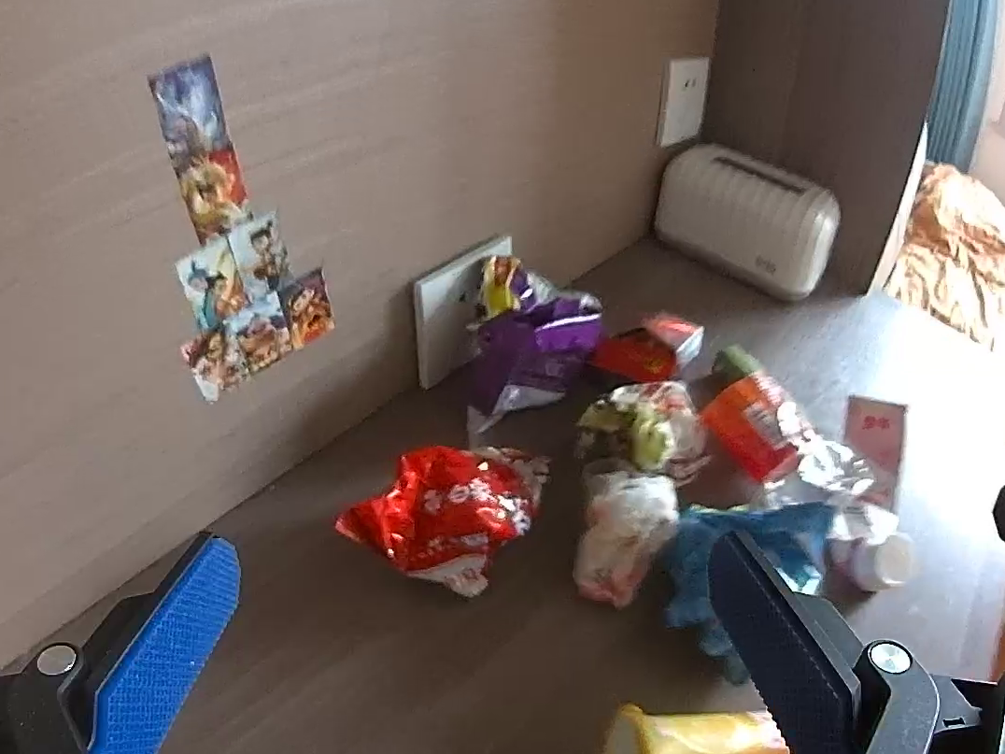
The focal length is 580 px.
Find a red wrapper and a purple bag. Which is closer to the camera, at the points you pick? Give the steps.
Red wrapper: pixel (448, 515), depth ≈ 26.1 cm
Purple bag: pixel (533, 358), depth ≈ 33.5 cm
Depths: 26.1 < 33.5
Answer: red wrapper
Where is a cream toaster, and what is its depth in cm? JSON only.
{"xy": [747, 220], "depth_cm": 45.7}
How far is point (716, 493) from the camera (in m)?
0.326
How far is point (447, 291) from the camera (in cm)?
35.6
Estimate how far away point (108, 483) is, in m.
0.245
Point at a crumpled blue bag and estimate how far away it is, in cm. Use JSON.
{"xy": [691, 571], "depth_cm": 24.2}
